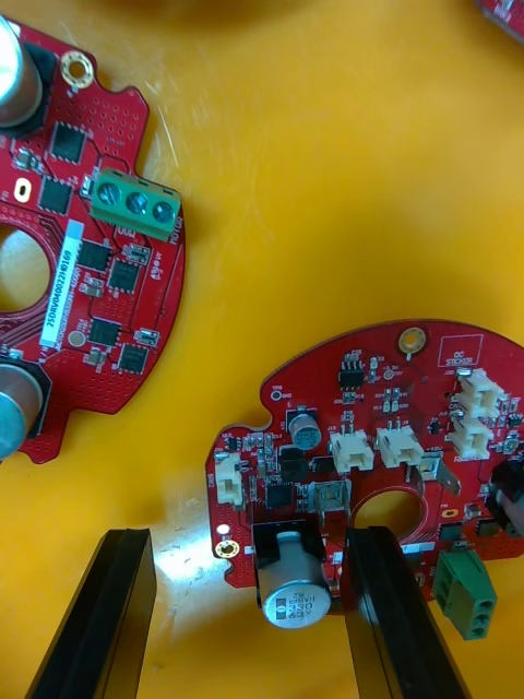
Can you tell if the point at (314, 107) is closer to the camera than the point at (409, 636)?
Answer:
No.
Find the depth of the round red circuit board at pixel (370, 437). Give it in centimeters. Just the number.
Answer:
9.9
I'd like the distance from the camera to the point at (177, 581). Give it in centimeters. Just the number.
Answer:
11.9
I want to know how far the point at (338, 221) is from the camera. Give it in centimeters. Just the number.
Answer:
9.9
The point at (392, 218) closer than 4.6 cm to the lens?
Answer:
No.
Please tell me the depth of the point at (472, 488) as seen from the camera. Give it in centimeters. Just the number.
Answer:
10.8
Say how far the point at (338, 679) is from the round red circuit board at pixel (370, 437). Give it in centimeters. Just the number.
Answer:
8.8
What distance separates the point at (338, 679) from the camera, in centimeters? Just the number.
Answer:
13.1
